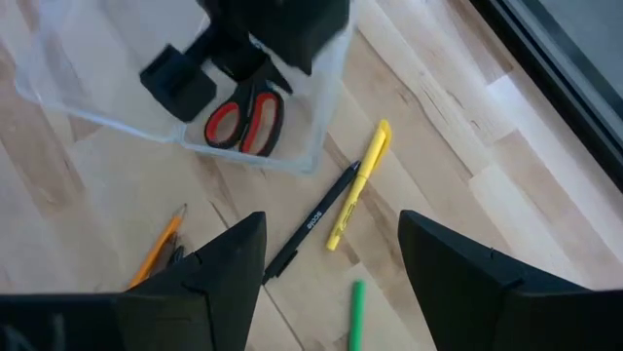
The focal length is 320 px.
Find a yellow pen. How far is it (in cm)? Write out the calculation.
Position in the image: (359, 180)
Endpoints: (334, 250), (388, 124)
Size in pixels = sqrt((388 - 334)^2 + (250 - 124)^2) = 137 px
True size ≈ 13.5 cm
Distance = focal length * true size / size in pixels = 320 * 13.5 / 137 = 31.5 cm
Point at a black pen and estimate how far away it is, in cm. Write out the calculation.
Position in the image: (316, 219)
Endpoints: (263, 284), (359, 160)
Size in pixels = sqrt((359 - 263)^2 + (284 - 160)^2) = 157 px
True size ≈ 14.6 cm
Distance = focal length * true size / size in pixels = 320 * 14.6 / 157 = 29.8 cm
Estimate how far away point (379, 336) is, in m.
0.285
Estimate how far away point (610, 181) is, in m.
0.334
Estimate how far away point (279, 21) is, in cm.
15.6
